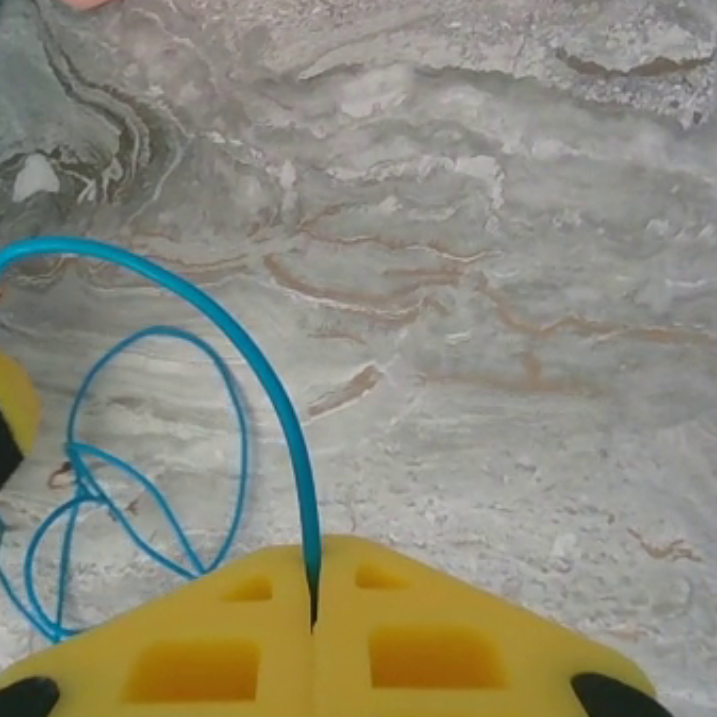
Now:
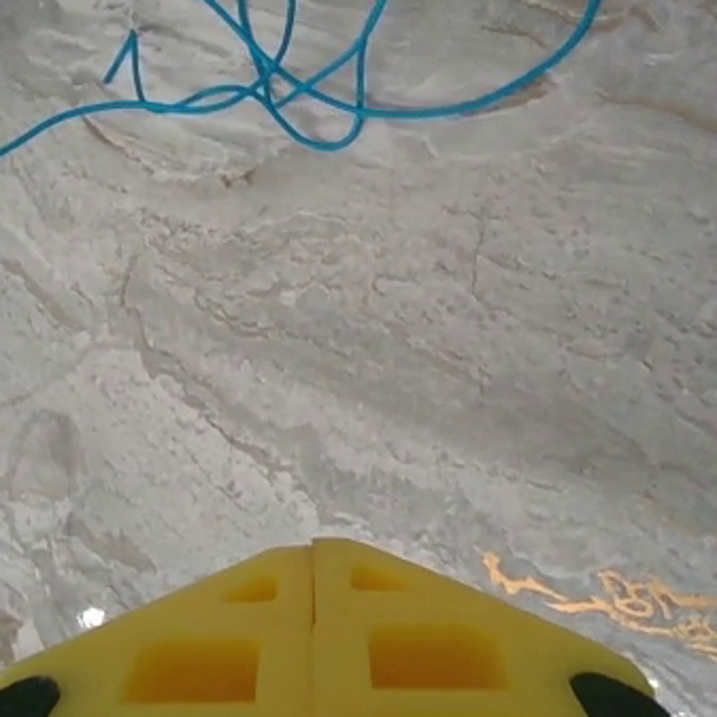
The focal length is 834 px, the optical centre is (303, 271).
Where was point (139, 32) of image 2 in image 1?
hidden
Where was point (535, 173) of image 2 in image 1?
[384, 454]
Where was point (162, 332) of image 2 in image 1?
hidden
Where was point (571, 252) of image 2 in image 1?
[432, 519]
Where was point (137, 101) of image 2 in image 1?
hidden
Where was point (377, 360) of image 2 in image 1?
hidden
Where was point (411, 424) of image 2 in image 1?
out of view
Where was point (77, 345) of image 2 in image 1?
out of view
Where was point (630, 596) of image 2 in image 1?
out of view
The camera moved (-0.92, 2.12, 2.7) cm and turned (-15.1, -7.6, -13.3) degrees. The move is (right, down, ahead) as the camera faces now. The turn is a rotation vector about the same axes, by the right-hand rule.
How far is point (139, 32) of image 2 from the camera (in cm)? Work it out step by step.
Same point in image 1: hidden, so can't triangulate
Estimated depth ≈ 27.1 cm
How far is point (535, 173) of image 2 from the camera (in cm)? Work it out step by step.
Same point in image 1: (384, 454)
Lens distortion: small
Without the rotation = (384, 454) rotated by (15.1, 7.6, 13.3) degrees = (475, 261)
Disparity in y = 261 − 173 = 88 px
Pixels from centre = 261 − 271 = -10 px
Depth = (focal length × move down − pixels from centre × move ahead) ÷ disparity = (834 × 2.12 − (-10) × 2.7) ÷ 88 = (1768.08 − (-27)) ÷ 88 = 1795.08 ÷ 88 = 20.4 cm
